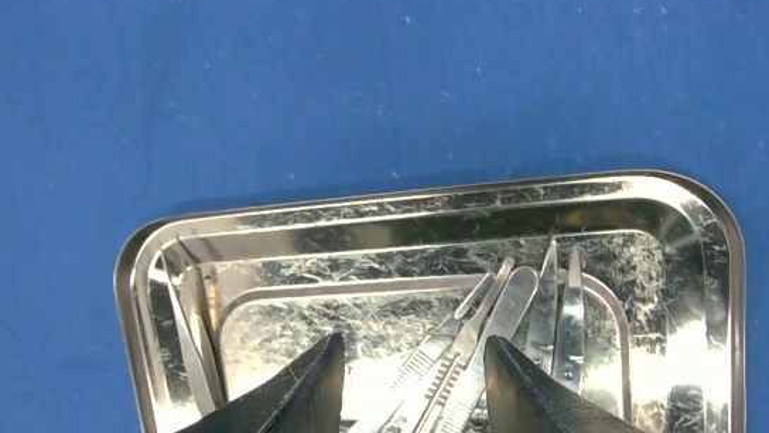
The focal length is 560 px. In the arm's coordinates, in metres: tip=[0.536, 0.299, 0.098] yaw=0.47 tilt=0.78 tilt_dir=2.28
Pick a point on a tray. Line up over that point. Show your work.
Tray: at (371, 268)
Spot straight below the gripper: (455, 307)
Offset right in the image ≈ -0.033 m
Offset up in the image ≈ 0.015 m
Image right, in the arm's axes = (cos(yaw), sin(yaw)) = (cos(0.47), sin(0.47)) = (0.892, 0.453)
Image up, in the arm's axes = (-sin(yaw), cos(yaw)) = (-0.453, 0.892)
Move = offset right · image right + offset up · image up = -0.033 · (0.892, 0.453) + 0.015 · (-0.453, 0.892) = (-0.036, -0.002) m
Goal = tip + move = (0.536, 0.299) + (-0.036, -0.002) = (0.500, 0.297) m
Length of the move = √((-0.036)² + (-0.002)²) = 0.036 m
Lined up before moving (within 0.02 m)? 0.036 ≥ 0.02, so no
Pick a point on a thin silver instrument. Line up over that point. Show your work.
Thin silver instrument: at (421, 412)
Spot straight below the gripper: (455, 307)
Offset right in the image ≈ -0.014 m
Offset up in the image ≈ -0.045 m
Image right, in the arm's axes = (cos(yaw), sin(yaw)) = (cos(0.47), sin(0.47)) = (0.892, 0.453)
Image up, in the arm's axes = (-sin(yaw), cos(yaw)) = (-0.453, 0.892)
Move = offset right · image right + offset up · image up = -0.014 · (0.892, 0.453) + (-0.045) · (-0.453, 0.892) = (0.008, -0.046) m
Goal = tip + move = (0.536, 0.299) + (0.008, -0.046) = (0.544, 0.253) m
Length of the move = √(0.008² + (-0.046)²) = 0.047 m
Lined up before moving (within 0.02 m)? 0.047 ≥ 0.02, so no
